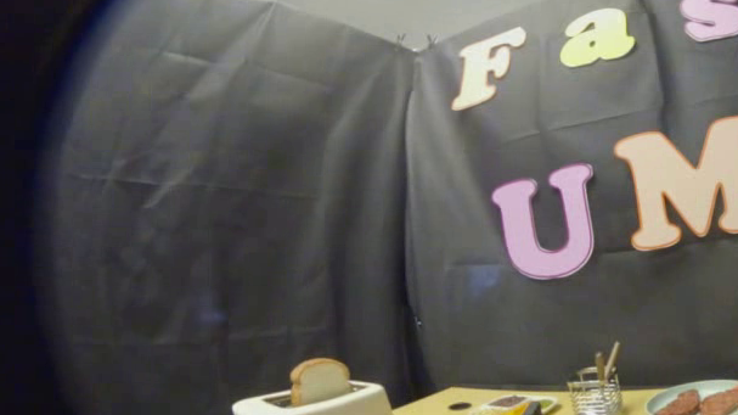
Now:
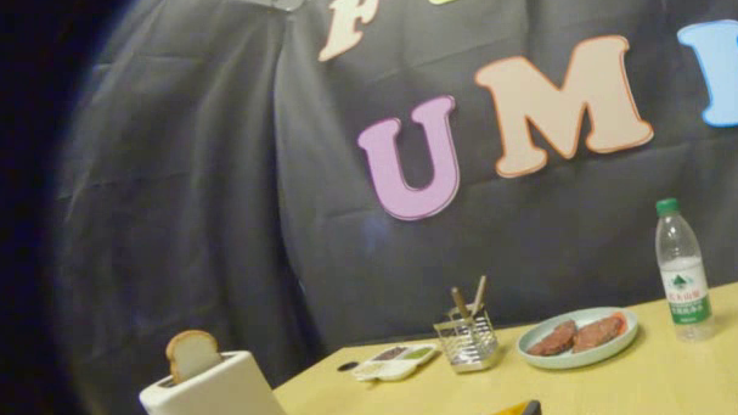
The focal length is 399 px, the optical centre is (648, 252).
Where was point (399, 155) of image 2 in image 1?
[534, 216]
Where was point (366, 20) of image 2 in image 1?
[499, 74]
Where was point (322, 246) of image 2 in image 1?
[445, 290]
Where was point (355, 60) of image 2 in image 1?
[491, 115]
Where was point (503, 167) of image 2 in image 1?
[639, 240]
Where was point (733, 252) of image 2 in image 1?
out of view
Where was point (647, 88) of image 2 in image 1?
out of view
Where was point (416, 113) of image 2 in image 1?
[553, 177]
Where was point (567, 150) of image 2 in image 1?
[700, 228]
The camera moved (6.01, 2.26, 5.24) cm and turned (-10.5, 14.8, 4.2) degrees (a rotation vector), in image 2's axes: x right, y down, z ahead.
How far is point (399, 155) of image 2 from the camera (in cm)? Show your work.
In image 1: (534, 216)
Lens distortion: too large to triangulate
Depth ≈ 84.3 cm
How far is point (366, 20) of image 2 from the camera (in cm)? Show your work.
In image 1: (499, 74)
Lens distortion: too large to triangulate
Depth ≈ 76.7 cm
